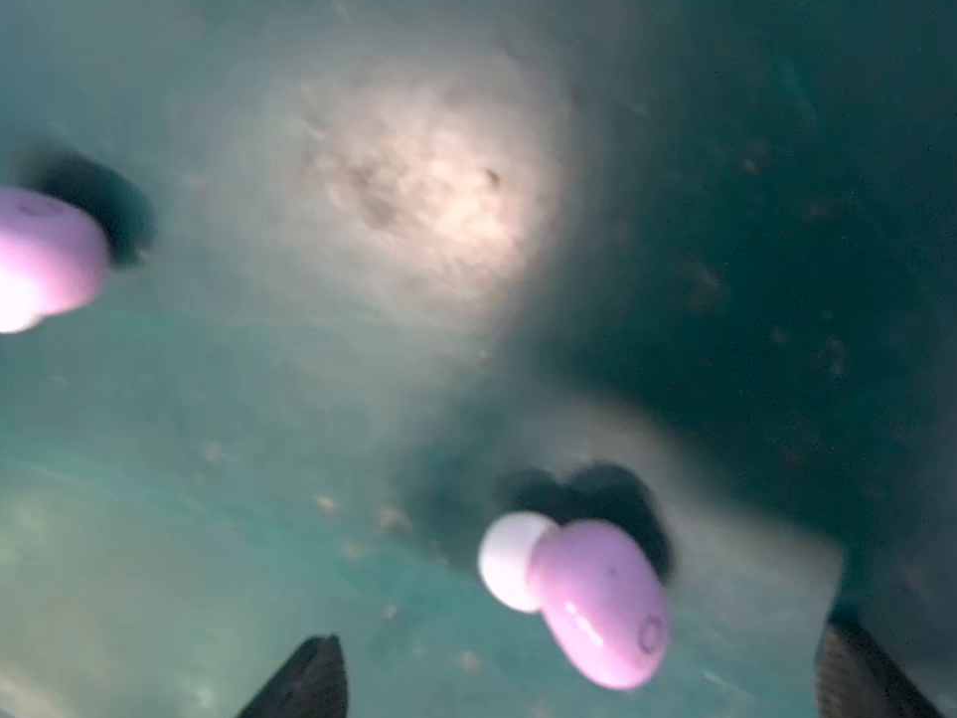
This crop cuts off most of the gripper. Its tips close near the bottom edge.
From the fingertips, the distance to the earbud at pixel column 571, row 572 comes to 1.6 cm.
